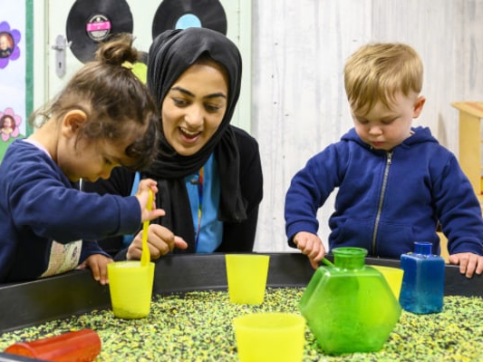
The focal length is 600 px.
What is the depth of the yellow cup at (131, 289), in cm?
88.9
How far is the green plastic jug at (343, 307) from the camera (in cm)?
71.9
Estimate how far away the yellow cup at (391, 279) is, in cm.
93.1
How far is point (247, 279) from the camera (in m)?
0.990
